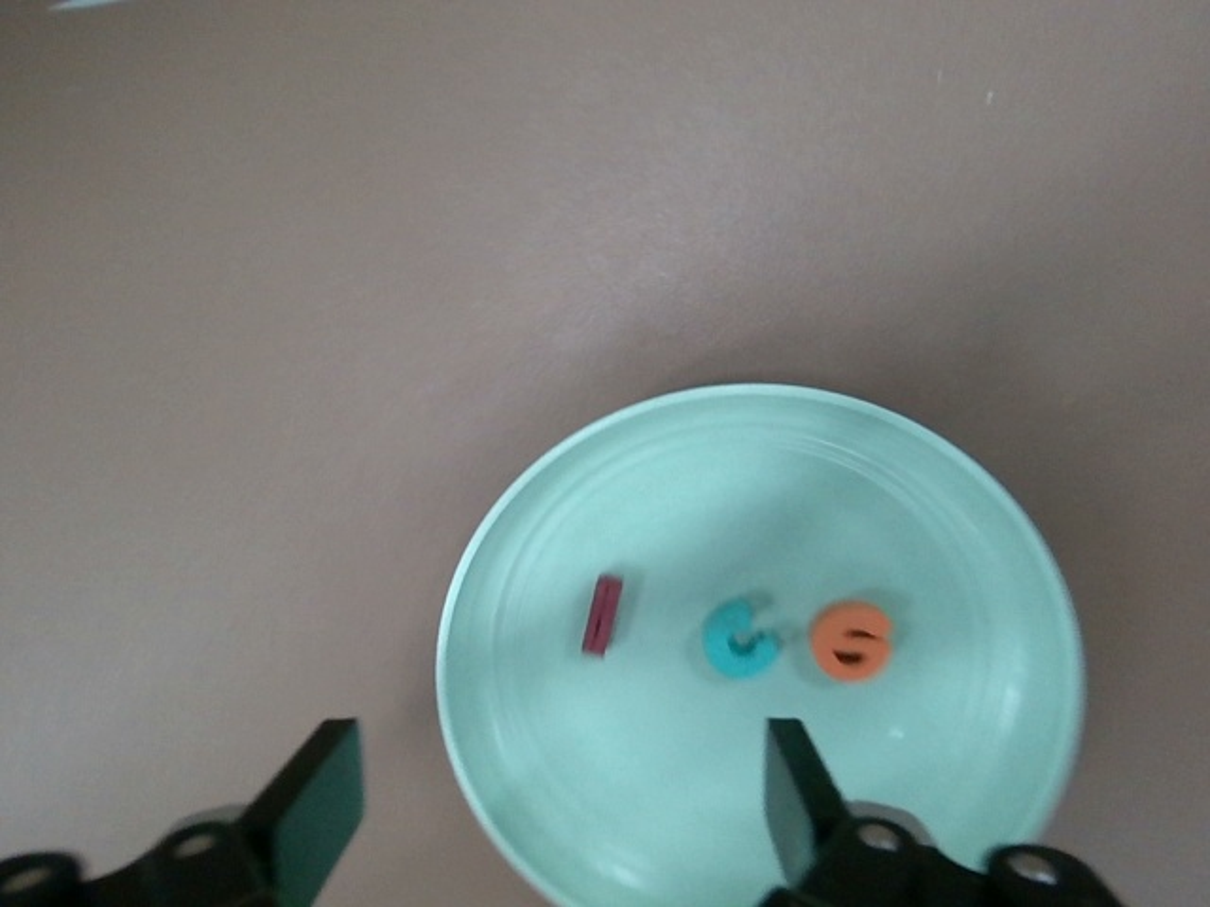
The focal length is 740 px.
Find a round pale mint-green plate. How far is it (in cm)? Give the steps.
Location: (568, 531)
Opposite edges: (438, 695), (1066, 591)
Size in the image = √((1066 − 438)² + (695 − 591)²) = 637 px
Real size ≈ 19.3 cm
Distance = focal length × real size ÷ size in the image = 740 × 19.3 ÷ 637 = 22.4 cm
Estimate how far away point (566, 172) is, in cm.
22.9
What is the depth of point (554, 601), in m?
0.245
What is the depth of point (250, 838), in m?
0.113
